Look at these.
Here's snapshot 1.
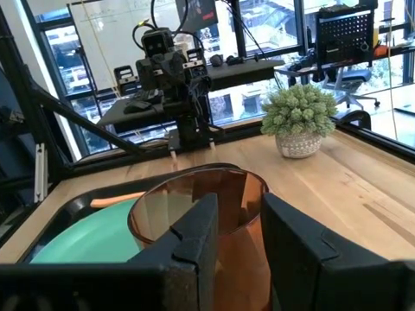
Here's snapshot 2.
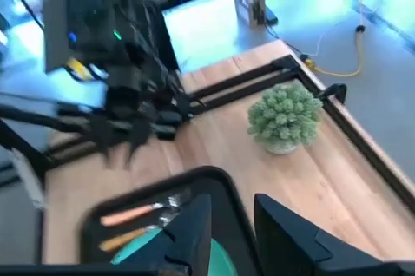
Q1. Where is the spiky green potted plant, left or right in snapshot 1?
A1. right

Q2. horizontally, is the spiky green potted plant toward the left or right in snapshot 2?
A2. right

